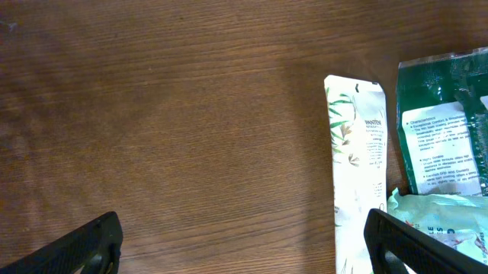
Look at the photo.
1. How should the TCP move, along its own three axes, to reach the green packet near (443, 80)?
Right by 18.1 cm, then up by 2.1 cm, then forward by 15.2 cm
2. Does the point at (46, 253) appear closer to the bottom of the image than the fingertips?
Yep
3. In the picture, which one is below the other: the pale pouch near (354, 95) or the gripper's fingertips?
The gripper's fingertips
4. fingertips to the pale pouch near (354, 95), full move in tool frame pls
Right by 9.1 cm, then up by 1.4 cm, then forward by 12.7 cm
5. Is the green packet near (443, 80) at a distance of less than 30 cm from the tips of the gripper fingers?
Yep
